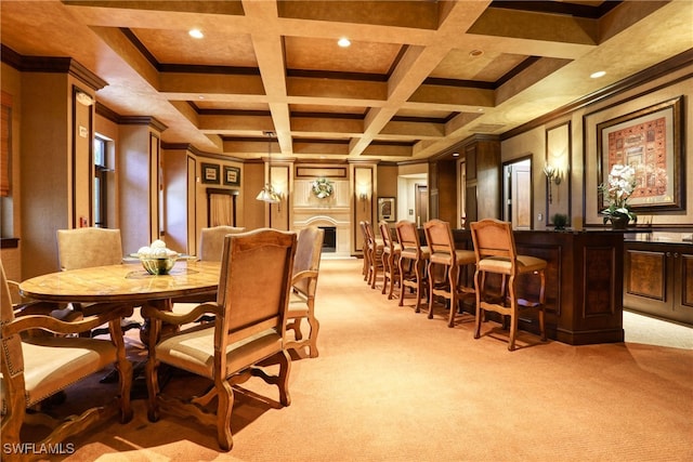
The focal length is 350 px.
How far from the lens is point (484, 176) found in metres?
7.56

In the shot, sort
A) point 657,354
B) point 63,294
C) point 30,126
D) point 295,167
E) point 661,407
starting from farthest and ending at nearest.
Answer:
point 295,167, point 30,126, point 657,354, point 661,407, point 63,294

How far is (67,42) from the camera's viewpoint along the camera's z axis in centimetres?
352

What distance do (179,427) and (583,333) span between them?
3059 mm

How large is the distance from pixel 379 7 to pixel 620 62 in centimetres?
294

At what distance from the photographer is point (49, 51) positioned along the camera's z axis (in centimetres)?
367

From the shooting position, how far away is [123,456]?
1565 millimetres

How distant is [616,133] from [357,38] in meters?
3.70

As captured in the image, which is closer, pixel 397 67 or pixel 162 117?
pixel 397 67

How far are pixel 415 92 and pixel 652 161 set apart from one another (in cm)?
324

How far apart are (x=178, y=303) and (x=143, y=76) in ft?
11.1

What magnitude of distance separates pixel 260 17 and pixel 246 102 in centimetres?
296

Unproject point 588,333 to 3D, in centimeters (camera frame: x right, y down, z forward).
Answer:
(203, 86, 298)

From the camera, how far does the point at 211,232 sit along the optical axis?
3512 millimetres

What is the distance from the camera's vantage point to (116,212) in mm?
5984

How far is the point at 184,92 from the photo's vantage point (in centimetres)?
507

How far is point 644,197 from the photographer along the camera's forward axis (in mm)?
4359

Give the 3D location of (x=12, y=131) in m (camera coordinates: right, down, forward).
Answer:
(-3.46, -1.03, 3.68)

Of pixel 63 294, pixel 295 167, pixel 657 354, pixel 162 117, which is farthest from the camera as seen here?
pixel 295 167

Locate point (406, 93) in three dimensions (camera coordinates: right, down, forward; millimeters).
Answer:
(882, -2019, 5207)

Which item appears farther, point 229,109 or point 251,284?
point 229,109

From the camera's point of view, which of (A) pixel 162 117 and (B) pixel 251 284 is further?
(A) pixel 162 117

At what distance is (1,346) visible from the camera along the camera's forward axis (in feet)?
4.21
